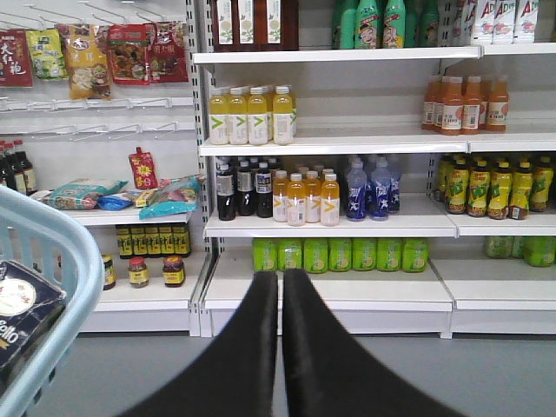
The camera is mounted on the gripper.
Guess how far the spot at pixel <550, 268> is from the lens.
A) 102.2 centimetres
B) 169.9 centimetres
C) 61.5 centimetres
B)
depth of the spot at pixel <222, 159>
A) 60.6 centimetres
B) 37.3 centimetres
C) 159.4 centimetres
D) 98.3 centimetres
C)
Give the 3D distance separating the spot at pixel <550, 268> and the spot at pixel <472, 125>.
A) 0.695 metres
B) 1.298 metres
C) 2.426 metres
A)
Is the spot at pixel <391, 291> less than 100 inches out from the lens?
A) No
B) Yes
B)
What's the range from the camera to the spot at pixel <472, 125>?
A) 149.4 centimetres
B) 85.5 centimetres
A)
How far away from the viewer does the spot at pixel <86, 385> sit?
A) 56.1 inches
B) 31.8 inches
A)
